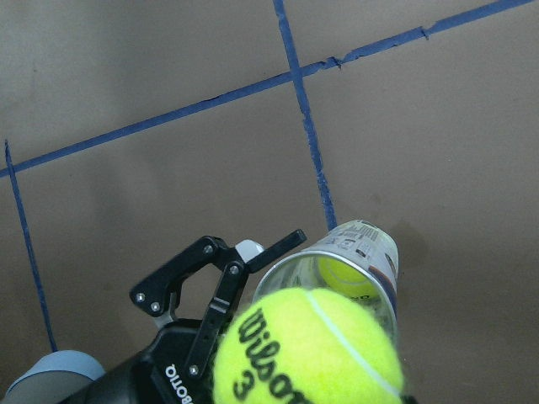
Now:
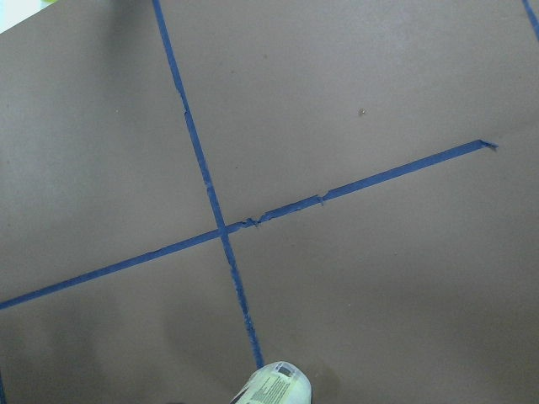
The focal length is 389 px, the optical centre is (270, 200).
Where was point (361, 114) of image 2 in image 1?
out of view
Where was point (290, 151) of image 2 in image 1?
out of view
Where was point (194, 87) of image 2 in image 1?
out of view
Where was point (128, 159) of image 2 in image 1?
out of view
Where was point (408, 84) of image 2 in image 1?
out of view
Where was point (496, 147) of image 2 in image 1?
out of view
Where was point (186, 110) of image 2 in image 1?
out of view
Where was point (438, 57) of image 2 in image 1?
out of view
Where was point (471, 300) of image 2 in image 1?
out of view
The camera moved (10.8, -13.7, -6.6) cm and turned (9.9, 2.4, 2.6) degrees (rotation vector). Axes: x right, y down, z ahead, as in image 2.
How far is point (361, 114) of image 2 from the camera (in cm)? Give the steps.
In image 1: out of view, so can't triangulate
Estimated depth ≈ 44.6 cm
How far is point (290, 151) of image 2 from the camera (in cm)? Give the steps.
In image 1: out of view, so can't triangulate
Estimated depth ≈ 46.2 cm
